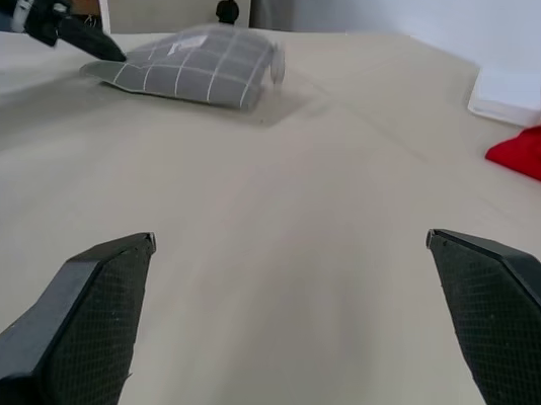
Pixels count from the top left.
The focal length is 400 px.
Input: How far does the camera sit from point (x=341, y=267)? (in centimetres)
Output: 26.0
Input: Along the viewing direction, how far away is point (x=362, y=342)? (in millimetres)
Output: 213
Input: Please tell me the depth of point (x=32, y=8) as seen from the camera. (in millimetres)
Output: 399
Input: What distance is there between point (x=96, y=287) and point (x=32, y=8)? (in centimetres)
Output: 43.9
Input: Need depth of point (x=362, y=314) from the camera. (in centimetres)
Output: 22.9
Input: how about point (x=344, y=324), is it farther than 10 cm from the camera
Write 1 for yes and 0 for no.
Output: 1
